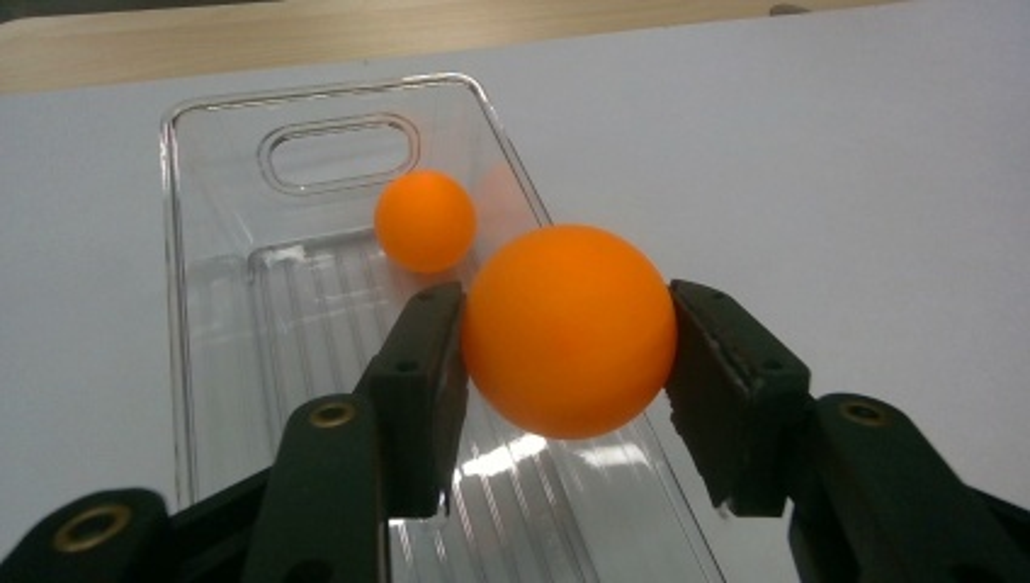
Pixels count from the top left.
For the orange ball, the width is 3.4 centimetres.
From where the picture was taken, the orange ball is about 7.3 centimetres away.
